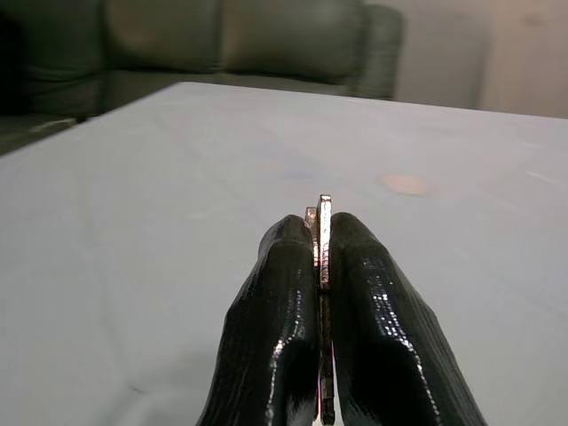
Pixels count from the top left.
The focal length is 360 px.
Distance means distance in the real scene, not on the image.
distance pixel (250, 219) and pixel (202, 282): The distance is about 75 millimeters.
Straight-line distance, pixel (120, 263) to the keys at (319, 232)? It comes to 162 millimeters.
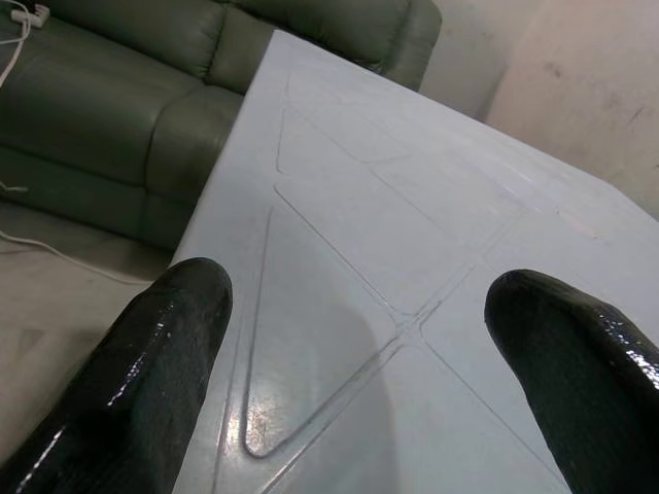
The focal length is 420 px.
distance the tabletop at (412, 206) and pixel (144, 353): The distance is about 250 millimeters.
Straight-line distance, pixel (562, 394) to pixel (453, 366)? It comes to 97 millimeters.
